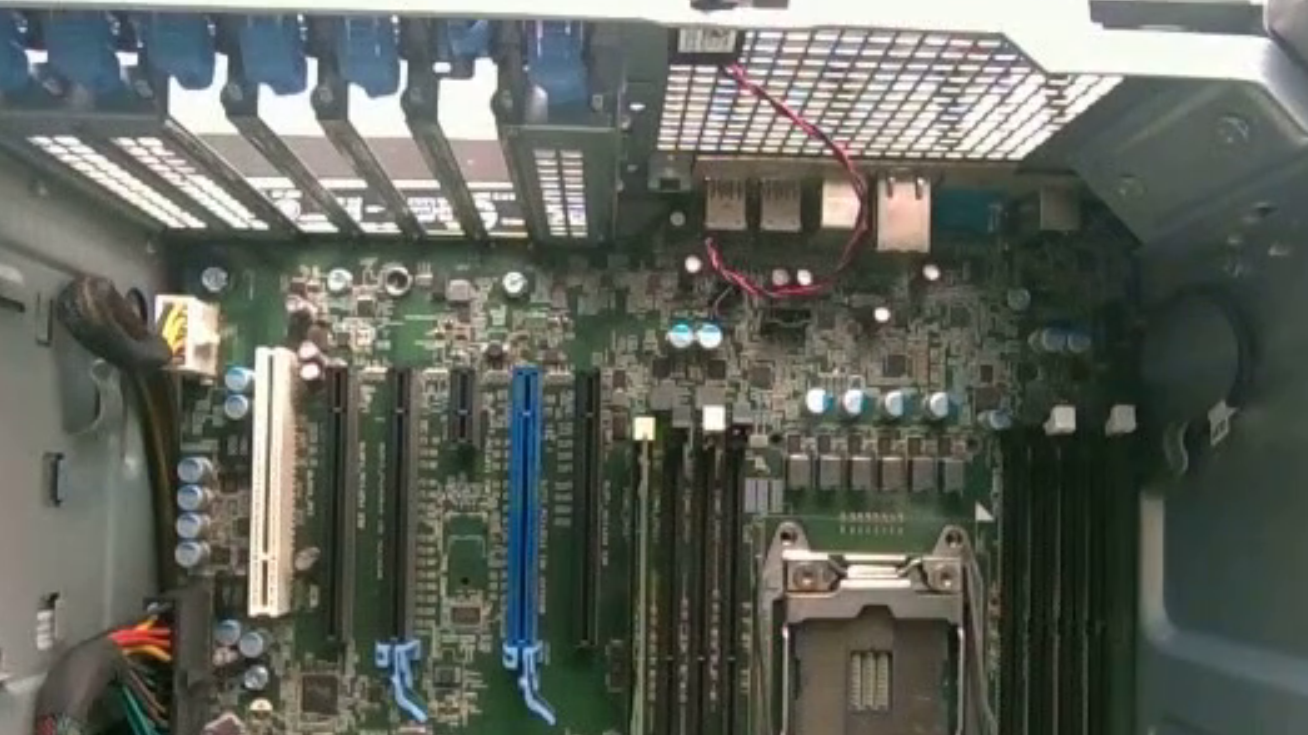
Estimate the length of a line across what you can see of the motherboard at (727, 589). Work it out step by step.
True size ≈ 30.7 cm
Edges: (216, 594), (1131, 586)
Size in pixels = √((1131 - 216)² + (594 - 586)²) = 915 px
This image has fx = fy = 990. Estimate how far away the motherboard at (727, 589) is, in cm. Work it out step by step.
Distance from the camera = focal length · true size / size in pixels = 990 · 30.7 / 915 = 33.2 cm
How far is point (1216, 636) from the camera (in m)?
0.30
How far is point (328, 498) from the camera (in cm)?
31.9
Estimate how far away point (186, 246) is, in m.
0.33
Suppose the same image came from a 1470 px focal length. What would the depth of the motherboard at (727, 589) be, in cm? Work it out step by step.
Distance from the camera = focal length · true size / size in pixels = 1470 · 30.7 / 915 = 49.3 cm
